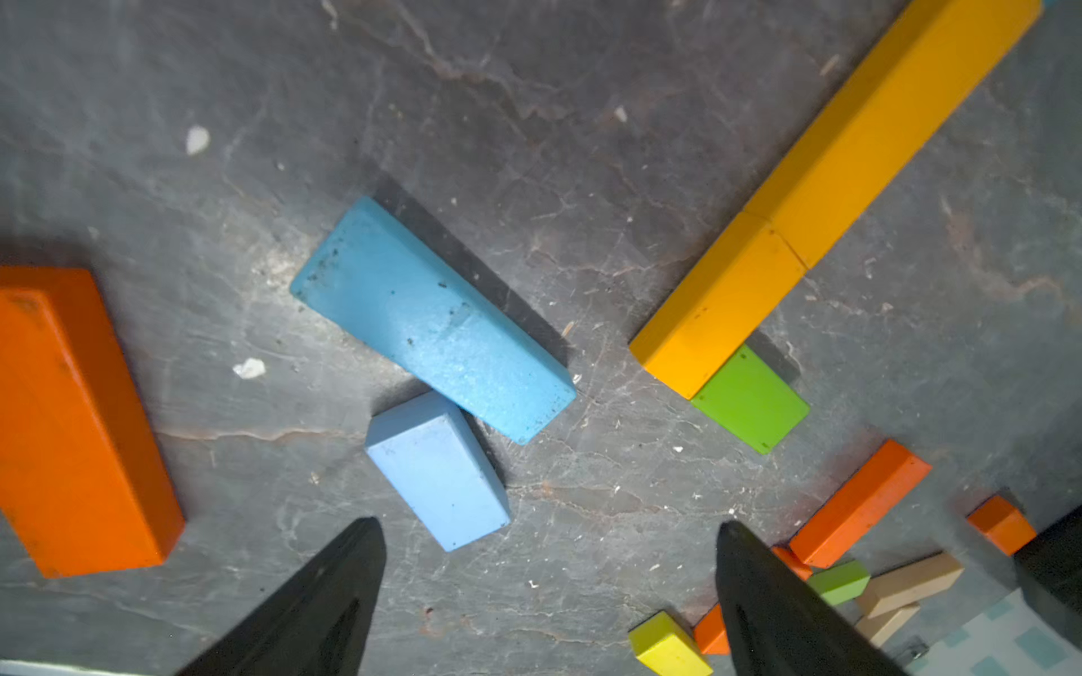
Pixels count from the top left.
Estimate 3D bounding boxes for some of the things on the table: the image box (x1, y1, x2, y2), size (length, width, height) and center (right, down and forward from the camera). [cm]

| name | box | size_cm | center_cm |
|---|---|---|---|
| blue wooden block | [366, 392, 510, 552] | [5.9, 3.1, 1.5] | [-3.5, 4.4, 14.2] |

